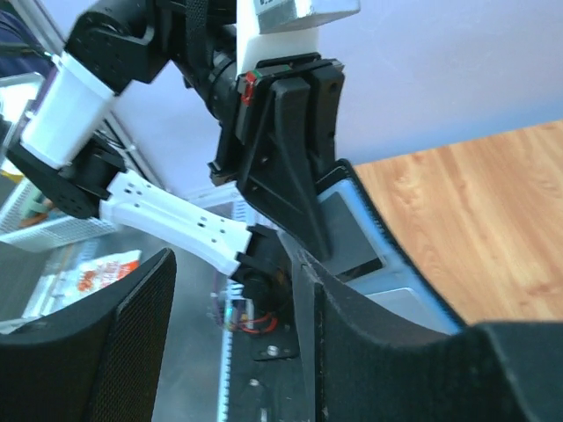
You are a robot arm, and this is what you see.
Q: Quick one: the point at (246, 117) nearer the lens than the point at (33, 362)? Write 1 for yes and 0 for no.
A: 0
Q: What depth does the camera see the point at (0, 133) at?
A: 47.1 centimetres
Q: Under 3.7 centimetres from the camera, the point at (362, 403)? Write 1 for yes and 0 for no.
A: 0
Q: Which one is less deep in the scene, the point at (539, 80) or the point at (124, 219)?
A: the point at (124, 219)
